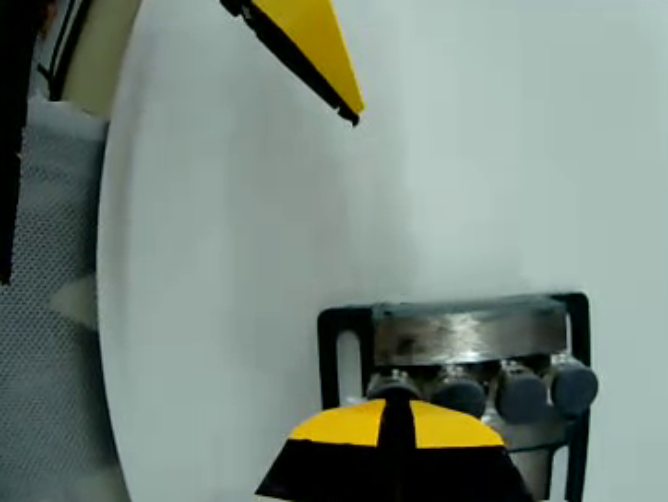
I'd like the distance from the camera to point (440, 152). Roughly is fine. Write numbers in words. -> Nineteen centimetres.
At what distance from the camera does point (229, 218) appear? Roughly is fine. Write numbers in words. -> Twenty-one centimetres.
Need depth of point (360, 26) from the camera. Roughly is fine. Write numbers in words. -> Twenty-one centimetres.
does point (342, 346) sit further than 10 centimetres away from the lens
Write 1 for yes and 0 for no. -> 1
